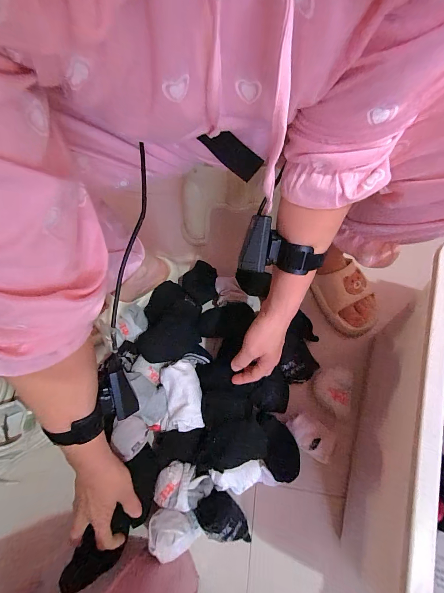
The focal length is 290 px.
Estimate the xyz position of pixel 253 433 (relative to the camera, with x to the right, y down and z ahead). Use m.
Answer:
(0.050, 0.218, 0.466)

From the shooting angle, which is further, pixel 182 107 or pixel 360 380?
pixel 360 380

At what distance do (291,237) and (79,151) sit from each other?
24.3 cm

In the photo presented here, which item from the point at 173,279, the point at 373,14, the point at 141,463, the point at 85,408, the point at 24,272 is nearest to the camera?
the point at 373,14

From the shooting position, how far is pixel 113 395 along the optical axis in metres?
0.36

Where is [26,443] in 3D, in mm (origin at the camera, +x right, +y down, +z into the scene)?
(-318, 239, 476)

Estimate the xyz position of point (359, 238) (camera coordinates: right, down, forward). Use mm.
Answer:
(208, -87, 442)

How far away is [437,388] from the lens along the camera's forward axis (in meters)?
0.28

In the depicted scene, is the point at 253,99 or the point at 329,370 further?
the point at 329,370

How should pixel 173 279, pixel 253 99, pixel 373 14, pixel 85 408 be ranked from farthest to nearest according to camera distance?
pixel 173 279 > pixel 85 408 > pixel 253 99 > pixel 373 14

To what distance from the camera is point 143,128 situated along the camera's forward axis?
0.844 feet

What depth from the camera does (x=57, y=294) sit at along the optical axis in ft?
0.74

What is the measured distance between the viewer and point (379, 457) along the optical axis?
383 millimetres

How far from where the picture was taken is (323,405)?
0.50m

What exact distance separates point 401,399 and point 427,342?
9.2 cm

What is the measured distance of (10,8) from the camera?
0.389 feet

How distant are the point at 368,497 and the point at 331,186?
0.39 metres

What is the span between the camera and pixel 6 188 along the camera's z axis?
0.17m

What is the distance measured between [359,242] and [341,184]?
18.6 cm

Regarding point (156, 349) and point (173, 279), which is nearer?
point (156, 349)

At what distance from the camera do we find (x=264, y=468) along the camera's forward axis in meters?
0.46

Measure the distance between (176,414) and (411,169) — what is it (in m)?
0.45

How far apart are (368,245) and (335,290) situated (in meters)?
0.15
